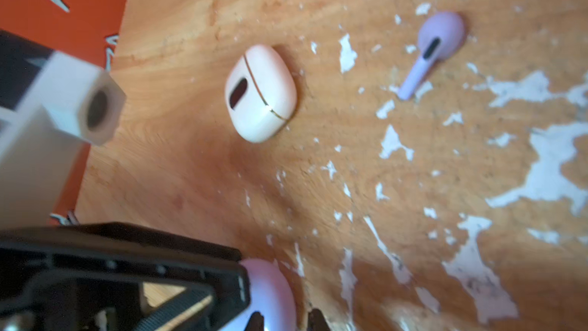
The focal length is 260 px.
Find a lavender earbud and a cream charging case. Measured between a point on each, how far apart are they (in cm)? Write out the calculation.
Lavender earbud: at (442, 29), depth: about 9.5 cm
Cream charging case: at (260, 93), depth: about 14.1 cm
Difference across the image: about 7.3 cm
Depth difference = 14.1 - 9.5 = 4.6 cm
Straight-line distance = sqrt(difference across the image^2 + depth difference^2) = sqrt(7.3^2 + 4.6^2) = 8.6 cm
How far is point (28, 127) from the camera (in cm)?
9.9
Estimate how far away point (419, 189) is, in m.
0.103
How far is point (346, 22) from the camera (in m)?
0.140
